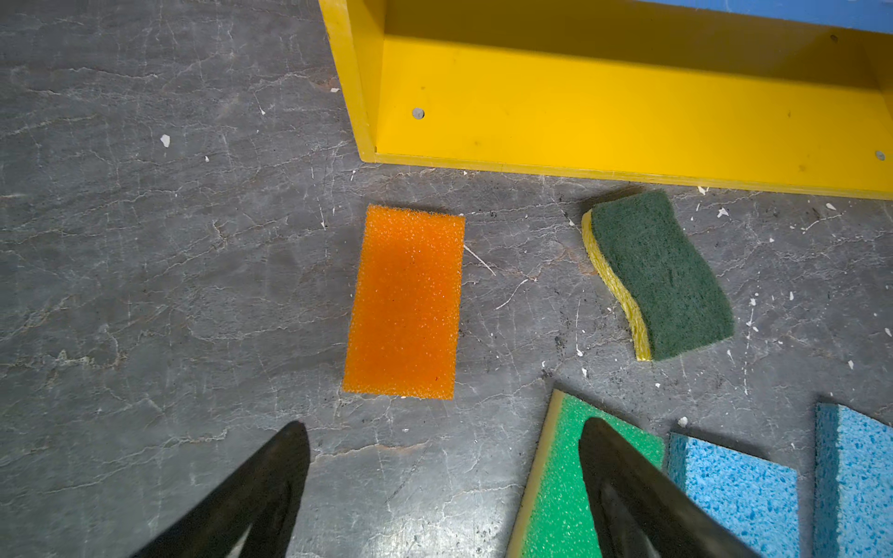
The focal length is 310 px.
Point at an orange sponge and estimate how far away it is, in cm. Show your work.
Pixel: (404, 320)
Edge pixels: (397, 394), (420, 212)
Apparent size = sqrt((420 - 397)^2 + (394 - 212)^2) = 183 px
Actual size ≈ 11.2 cm
Distance from the camera = focal length * actual size / apparent size = 310 * 11.2 / 183 = 19.0 cm
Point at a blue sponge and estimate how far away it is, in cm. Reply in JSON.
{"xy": [739, 487], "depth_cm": 19.7}
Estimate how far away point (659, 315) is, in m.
0.21
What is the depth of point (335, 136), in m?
0.25
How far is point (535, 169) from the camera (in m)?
0.25
